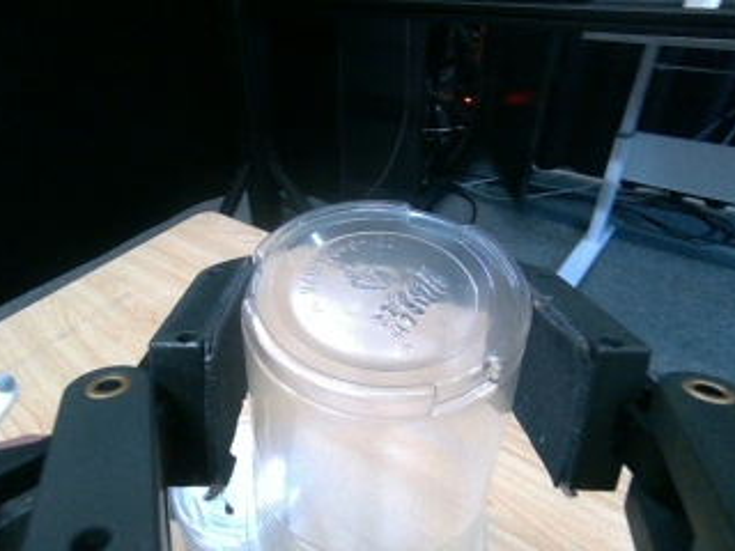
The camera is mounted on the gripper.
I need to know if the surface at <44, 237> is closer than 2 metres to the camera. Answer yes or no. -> Yes.
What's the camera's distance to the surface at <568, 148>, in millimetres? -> About 2143 millimetres.
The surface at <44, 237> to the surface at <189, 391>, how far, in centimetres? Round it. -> About 109 centimetres.
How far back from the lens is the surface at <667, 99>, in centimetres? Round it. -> About 178 centimetres.
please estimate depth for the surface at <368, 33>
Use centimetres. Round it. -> About 143 centimetres.
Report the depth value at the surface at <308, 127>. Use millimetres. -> About 1640 millimetres.
